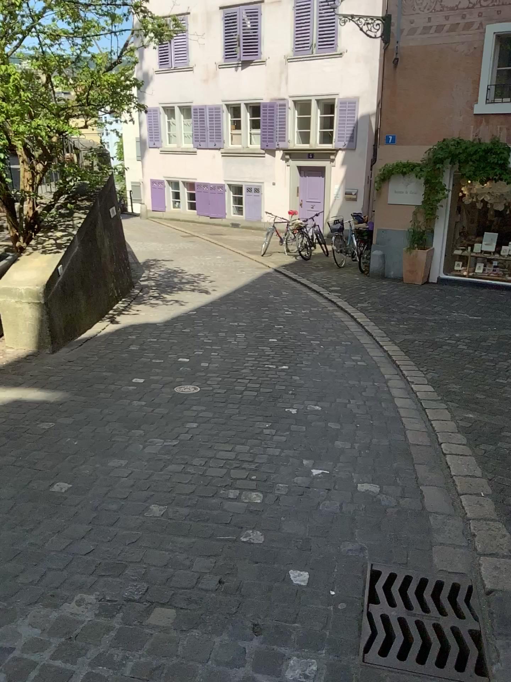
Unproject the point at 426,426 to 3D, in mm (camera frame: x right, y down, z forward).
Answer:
(1077, 555, 3594)

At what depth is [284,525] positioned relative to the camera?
241cm

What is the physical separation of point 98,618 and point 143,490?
86 cm

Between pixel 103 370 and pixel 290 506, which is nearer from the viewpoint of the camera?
pixel 290 506

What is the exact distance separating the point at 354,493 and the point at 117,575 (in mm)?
1167

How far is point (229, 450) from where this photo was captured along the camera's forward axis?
10.3 ft

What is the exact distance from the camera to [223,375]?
461 centimetres

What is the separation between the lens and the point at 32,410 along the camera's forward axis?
3.68 m

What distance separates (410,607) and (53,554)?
1.34m

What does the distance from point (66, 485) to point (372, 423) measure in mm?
1906

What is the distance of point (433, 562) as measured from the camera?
7.13ft

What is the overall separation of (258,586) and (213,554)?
0.84ft

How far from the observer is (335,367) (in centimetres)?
497

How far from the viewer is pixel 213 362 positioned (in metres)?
4.99

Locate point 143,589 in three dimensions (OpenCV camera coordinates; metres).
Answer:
(-0.40, 0.88, 1.99)

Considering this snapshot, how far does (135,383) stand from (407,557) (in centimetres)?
265

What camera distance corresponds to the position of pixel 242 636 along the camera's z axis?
5.80ft

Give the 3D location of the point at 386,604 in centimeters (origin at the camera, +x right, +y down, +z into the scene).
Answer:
(45, 92, 197)

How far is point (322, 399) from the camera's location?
4.09 meters
